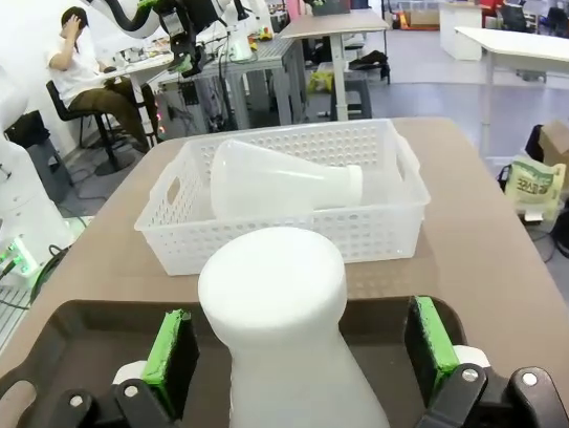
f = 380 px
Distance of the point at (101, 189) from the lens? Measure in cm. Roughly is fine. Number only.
259
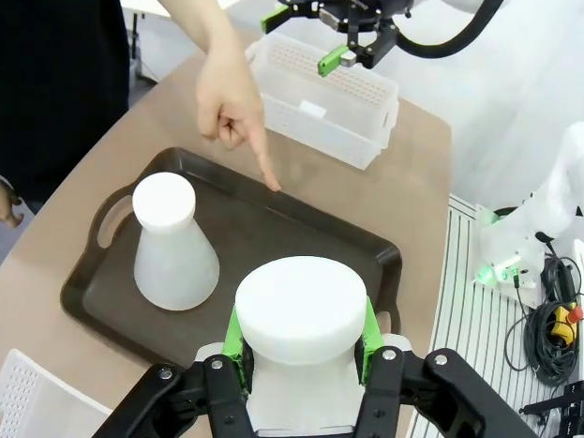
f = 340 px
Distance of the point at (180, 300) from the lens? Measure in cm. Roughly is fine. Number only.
36
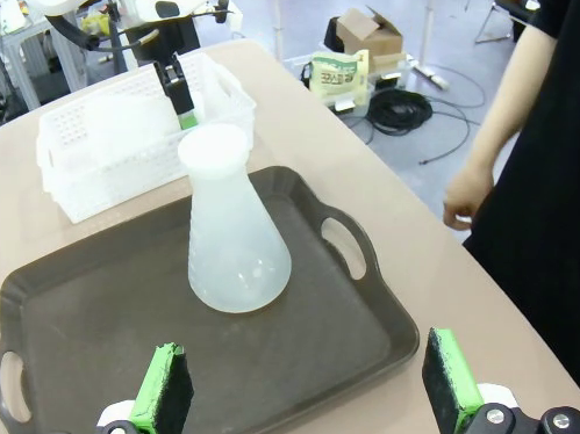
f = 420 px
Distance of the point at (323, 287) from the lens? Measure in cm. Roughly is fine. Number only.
42
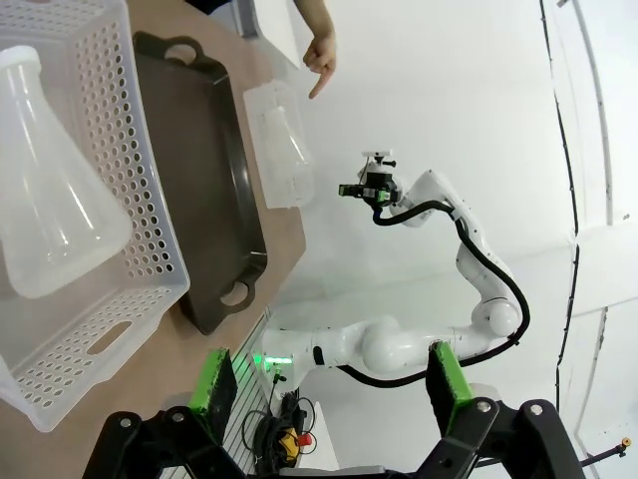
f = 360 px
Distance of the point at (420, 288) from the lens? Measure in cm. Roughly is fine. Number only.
188
